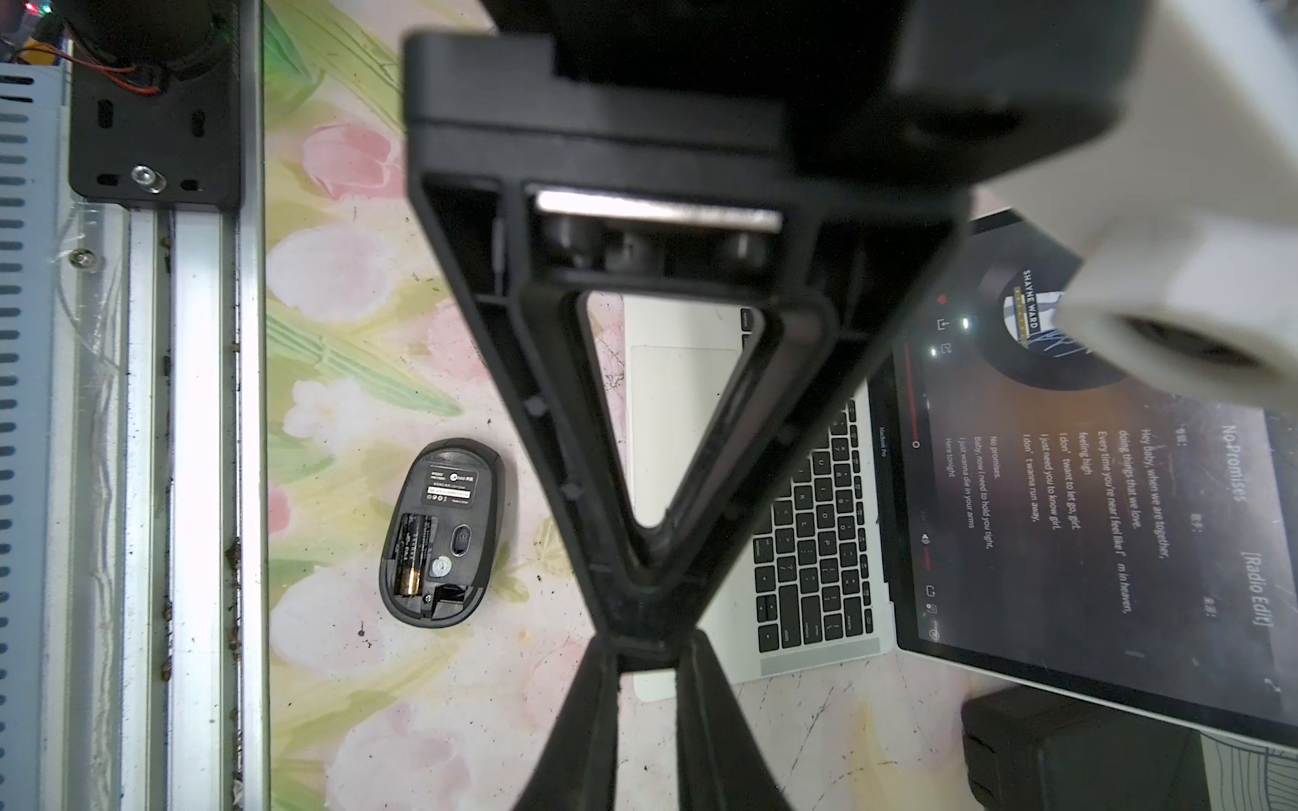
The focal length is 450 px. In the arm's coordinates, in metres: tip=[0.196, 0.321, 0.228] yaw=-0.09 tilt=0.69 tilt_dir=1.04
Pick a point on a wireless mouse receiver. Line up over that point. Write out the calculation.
Wireless mouse receiver: pixel (439, 547)
Spot straight below the gripper: (645, 655)
Offset right in the picture ≈ -0.055 m
Offset up in the picture ≈ -0.006 m (measured parallel to the ground, though from here the point appears above the landing spot)
Picture right, in the arm's axes = (cos(yaw), sin(yaw)) = (cos(-0.09), sin(-0.09)) = (0.996, -0.090)
Picture up, in the arm's axes = (-sin(yaw), cos(yaw)) = (0.090, 0.996)
Move = offset right × picture right + offset up × picture up = -0.055 × (0.996, -0.090) + (-0.006) × (0.090, 0.996) = (-0.055, -0.001) m
New position = tip + move = (0.196, 0.321) + (-0.055, -0.001) = (0.141, 0.320) m
Length of the move = √((-0.055)² + (-0.001)²) = 0.055 m
Lined up already (within 0.02 m)? 0.055 ≥ 0.02, so no
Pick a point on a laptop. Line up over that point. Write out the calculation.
Laptop: pixel (1029, 519)
Spot straight below the gripper: (645, 655)
Offset right in the picture ≈ 0.315 m
Offset up in the picture ≈ 0.008 m
Picture right, in the arm's axes = (cos(yaw), sin(yaw)) = (cos(-0.09), sin(-0.09)) = (0.996, -0.090)
Picture up, in the arm's axes = (-sin(yaw), cos(yaw)) = (0.090, 0.996)
Move = offset right × picture right + offset up × picture up = 0.315 × (0.996, -0.090) + 0.008 × (0.090, 0.996) = (0.314, -0.020) m
New position = tip + move = (0.196, 0.321) + (0.314, -0.020) = (0.510, 0.301) m
Length of the move = √(0.314² + (-0.020)²) = 0.315 m
Lined up already (within 0.02 m)? 0.315 ≥ 0.02, so no
